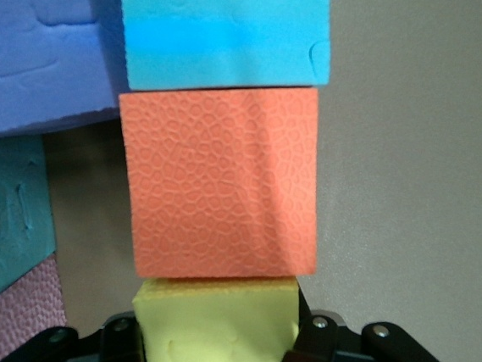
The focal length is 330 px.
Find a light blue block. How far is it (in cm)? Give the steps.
Position in the image: (207, 25)
Opposite edges: (124, 27), (329, 27)
Apparent span = 329 - 124 = 205 px
Actual span ≈ 6.0 cm
Depth = focal length * actual span / apparent span = 330 * 6.0 / 205 = 9.7 cm
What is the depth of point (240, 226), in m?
0.103
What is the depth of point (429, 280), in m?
0.173
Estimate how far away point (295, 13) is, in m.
0.095
